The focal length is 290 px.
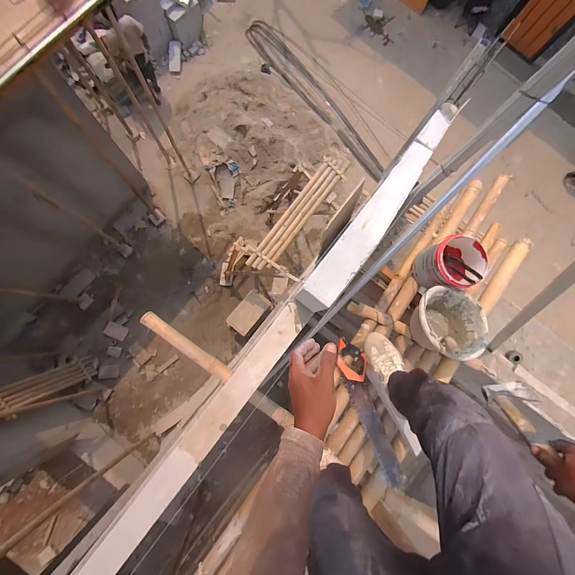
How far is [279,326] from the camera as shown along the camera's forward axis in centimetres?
79.7

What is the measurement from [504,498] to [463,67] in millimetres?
1268

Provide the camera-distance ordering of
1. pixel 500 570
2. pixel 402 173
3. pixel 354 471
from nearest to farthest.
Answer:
1. pixel 500 570
2. pixel 402 173
3. pixel 354 471

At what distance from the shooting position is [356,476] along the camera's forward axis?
1.04 m

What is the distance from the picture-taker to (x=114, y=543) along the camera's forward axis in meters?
0.71

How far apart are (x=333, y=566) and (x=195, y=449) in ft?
1.30

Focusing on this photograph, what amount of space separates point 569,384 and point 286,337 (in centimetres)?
205.9

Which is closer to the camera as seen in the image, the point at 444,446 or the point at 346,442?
the point at 444,446

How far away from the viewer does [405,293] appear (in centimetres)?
116.4

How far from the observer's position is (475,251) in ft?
3.43

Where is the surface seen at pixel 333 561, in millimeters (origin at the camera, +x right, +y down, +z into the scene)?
(80, 483, 502)

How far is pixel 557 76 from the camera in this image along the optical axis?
15.89 inches

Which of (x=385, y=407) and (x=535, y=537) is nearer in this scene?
(x=535, y=537)

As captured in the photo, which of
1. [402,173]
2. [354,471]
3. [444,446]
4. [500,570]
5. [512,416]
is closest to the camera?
[500,570]

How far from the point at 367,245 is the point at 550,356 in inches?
76.57

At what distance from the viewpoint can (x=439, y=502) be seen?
1.497 ft

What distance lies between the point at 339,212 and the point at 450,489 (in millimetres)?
818

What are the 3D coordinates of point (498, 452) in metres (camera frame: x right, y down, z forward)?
(0.312, 0.245, 0.423)

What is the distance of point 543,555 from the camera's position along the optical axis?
13.55 inches

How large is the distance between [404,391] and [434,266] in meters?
0.49

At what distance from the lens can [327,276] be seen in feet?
2.02

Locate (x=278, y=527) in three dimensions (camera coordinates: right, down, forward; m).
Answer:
(-0.010, 0.283, 0.336)
